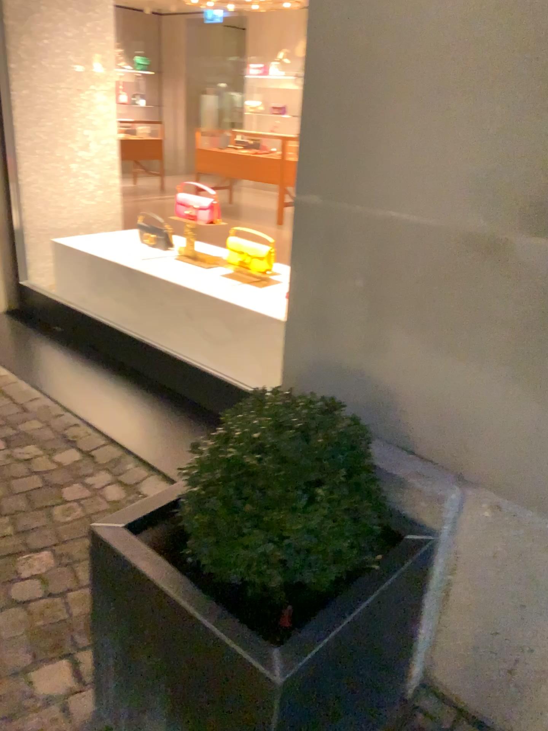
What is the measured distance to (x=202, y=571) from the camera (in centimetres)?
113

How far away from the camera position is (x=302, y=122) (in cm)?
135

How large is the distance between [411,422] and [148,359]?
1758 mm

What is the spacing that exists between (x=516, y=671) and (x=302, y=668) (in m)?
0.63

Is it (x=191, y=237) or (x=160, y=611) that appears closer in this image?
(x=160, y=611)

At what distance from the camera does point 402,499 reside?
51.1 inches

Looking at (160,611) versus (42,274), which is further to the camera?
(42,274)

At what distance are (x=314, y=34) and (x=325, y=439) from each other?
84cm

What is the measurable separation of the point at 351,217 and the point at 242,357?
1.39 m

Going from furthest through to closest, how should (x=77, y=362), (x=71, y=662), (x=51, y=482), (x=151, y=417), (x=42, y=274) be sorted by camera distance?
1. (x=42, y=274)
2. (x=77, y=362)
3. (x=151, y=417)
4. (x=51, y=482)
5. (x=71, y=662)

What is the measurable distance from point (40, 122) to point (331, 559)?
10.7 feet

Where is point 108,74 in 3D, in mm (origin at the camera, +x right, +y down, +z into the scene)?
(-1010, -1740, 3730)

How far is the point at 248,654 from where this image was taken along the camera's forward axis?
0.94 m

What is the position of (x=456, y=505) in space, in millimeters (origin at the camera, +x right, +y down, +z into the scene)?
(394, 317, 1302)

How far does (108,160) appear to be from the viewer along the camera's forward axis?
12.9ft

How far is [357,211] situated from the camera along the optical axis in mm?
1319

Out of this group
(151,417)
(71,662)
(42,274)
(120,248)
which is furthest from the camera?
(42,274)

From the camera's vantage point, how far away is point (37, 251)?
3689 mm

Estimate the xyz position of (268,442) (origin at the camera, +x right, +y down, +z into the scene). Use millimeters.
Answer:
(-8, 154, 1097)

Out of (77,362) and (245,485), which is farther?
(77,362)

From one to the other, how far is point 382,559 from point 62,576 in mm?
1021

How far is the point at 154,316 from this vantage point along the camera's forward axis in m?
3.03

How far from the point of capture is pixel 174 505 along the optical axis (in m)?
1.37
